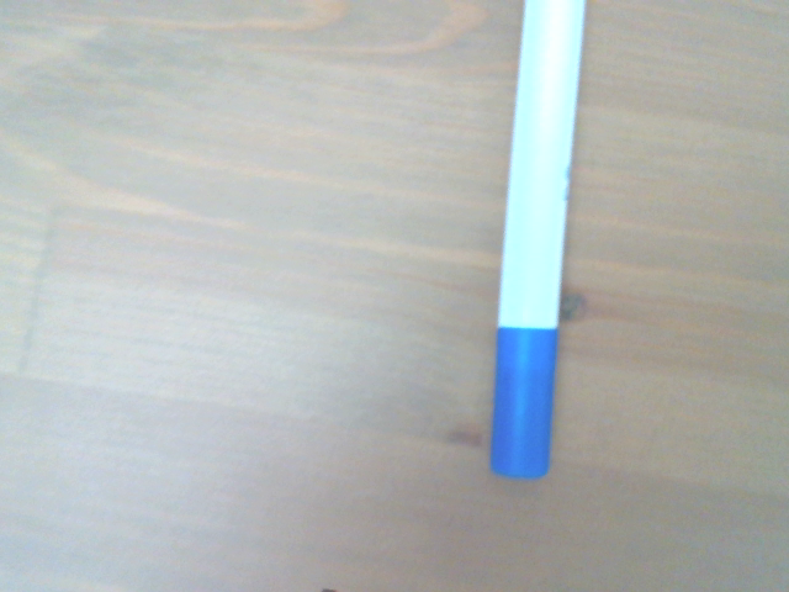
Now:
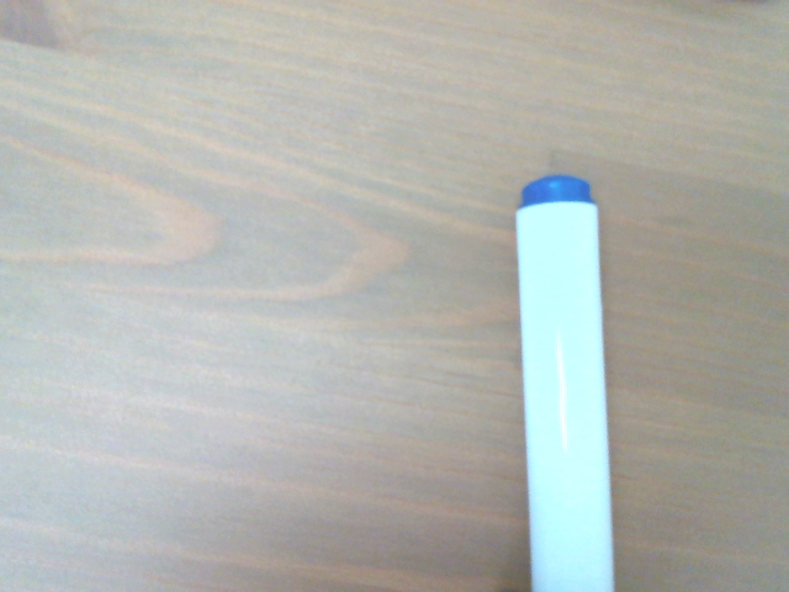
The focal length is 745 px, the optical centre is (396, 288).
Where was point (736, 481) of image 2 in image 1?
[740, 185]
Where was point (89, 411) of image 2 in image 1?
[258, 138]
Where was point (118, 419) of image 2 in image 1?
[279, 144]
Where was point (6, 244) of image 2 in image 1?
[195, 19]
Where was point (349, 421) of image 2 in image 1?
[444, 144]
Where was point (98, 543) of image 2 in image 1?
[268, 231]
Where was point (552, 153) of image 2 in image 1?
out of view
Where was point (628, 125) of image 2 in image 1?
out of view
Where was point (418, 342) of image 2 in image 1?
[495, 84]
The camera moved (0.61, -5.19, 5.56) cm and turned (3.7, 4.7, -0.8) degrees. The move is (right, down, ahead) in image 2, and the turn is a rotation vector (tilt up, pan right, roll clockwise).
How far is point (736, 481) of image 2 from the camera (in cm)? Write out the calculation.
Same point in image 1: (740, 185)
Lens distortion: small
With the camera's turn undone = (740, 185) rotated by (-3.7, -4.7, 0.8) degrees = (667, 240)
Shift in y = 240 - 481 = -241 px
Pixels from centre = 240 - 288 = -48 px
Depth = (focal length * move down - pixels from centre * move ahead) / shift = (745 * (-5.19) - (-48) * 5.56) / (-241) = (-3866.55 - (-266.88)) / (-241) = -3599.67 / (-241) = 14.9 cm
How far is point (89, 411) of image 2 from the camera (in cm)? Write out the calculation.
Same point in image 1: (258, 138)
Lens distortion: small
With the camera's turn undone = (258, 138) rotated by (-3.7, -4.7, 0.8) degrees = (197, 183)
Shift in y = 183 - 411 = -228 px
Pixels from centre = 183 - 288 = -105 px
Depth = (focal length * move down - pixels from centre * move ahead) / shift = (745 * (-5.19) - (-105) * 5.56) / (-228) = (-3866.55 - (-583.8)) / (-228) = -3282.75 / (-228) = 14.4 cm
